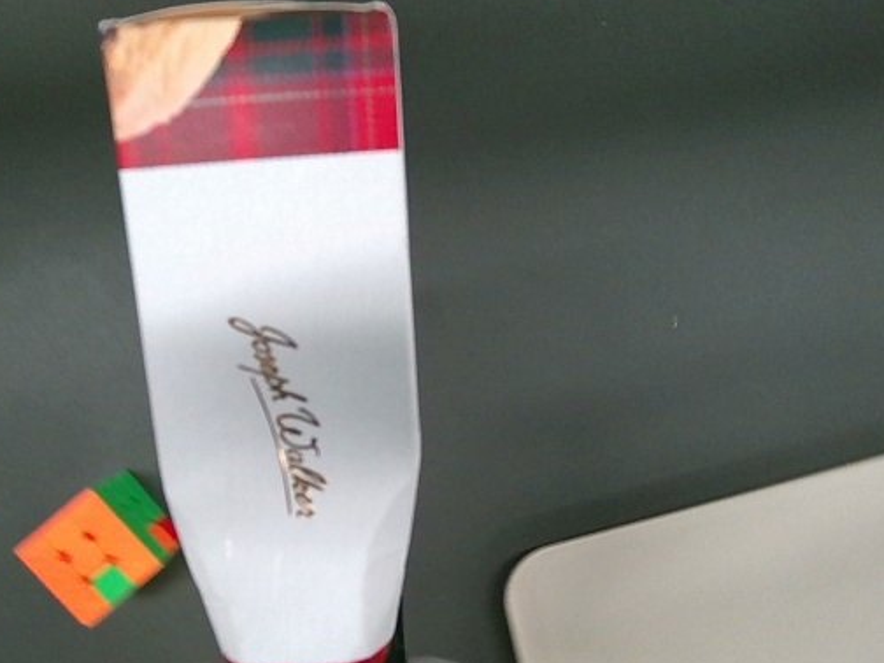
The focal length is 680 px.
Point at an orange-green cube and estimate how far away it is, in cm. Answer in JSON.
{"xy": [92, 551], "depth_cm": 36.5}
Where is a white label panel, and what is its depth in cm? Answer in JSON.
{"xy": [272, 376], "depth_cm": 10.0}
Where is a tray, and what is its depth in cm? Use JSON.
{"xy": [755, 639], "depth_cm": 45.4}
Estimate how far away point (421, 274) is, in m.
0.41
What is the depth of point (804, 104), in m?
0.42
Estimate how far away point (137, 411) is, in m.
0.41
